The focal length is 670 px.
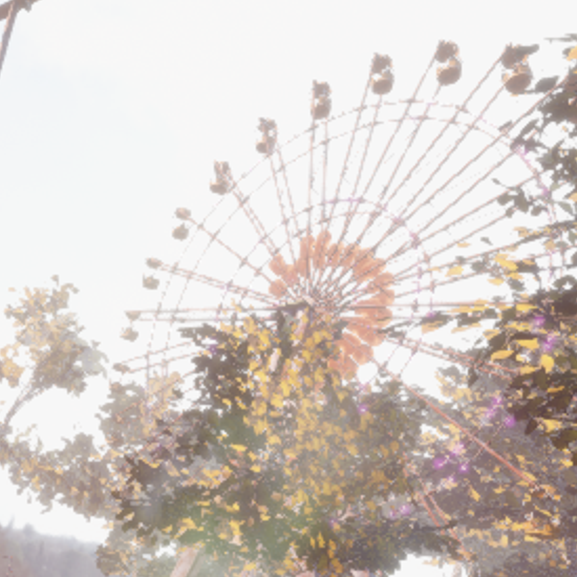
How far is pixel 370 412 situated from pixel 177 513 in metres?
9.46

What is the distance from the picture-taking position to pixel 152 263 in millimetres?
67250

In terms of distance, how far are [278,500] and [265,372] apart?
7549 millimetres

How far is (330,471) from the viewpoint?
3377 cm

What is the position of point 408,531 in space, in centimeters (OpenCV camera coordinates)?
(491, 1024, 2788)

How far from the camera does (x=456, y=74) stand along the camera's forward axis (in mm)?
55395

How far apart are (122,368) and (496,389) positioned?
128 ft

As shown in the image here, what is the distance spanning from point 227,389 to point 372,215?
27129 mm

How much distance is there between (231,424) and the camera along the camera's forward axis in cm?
2589

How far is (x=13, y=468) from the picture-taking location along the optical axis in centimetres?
7191

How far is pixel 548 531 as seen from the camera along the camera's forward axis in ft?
118

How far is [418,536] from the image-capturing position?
2932cm

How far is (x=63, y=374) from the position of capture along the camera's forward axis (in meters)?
66.2

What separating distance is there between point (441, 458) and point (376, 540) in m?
45.8

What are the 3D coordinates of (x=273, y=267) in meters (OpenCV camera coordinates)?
(-1.54, -1.23, 55.92)

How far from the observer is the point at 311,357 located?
32397 mm

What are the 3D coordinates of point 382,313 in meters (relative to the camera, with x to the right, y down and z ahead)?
(6.17, 2.22, 49.31)
